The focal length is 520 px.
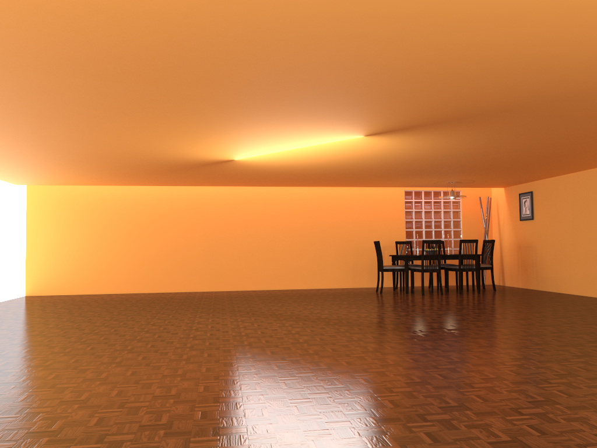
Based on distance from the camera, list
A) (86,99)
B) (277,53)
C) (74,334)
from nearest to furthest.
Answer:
1. (277,53)
2. (86,99)
3. (74,334)

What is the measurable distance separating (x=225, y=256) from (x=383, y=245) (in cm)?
278

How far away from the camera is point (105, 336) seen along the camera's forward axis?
4.25 m

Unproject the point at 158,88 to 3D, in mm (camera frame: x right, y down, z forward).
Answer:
(-879, -849, 3253)

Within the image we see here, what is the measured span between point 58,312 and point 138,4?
4716 millimetres

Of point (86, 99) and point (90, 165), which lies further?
point (90, 165)

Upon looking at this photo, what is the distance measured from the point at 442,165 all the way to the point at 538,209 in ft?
8.39

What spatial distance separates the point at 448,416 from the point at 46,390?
1.95 m

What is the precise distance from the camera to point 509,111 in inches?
153

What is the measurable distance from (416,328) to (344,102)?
2073mm

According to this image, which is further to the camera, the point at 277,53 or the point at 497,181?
the point at 497,181

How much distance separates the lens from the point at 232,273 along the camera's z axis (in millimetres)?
8710

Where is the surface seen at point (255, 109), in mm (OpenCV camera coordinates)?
(-311, -833, 3757)

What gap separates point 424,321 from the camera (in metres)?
4.85

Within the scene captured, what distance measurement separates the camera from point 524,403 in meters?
2.30

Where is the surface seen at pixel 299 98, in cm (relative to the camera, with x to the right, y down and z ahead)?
(1, -85, 349)

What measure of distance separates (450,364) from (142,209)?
6.57m

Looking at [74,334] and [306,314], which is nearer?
[74,334]

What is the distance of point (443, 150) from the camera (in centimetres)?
547

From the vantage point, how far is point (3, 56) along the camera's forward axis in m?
2.69

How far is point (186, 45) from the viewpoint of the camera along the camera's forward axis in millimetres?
2563

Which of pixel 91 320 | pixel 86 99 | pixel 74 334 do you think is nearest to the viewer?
pixel 86 99

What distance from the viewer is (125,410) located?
227cm
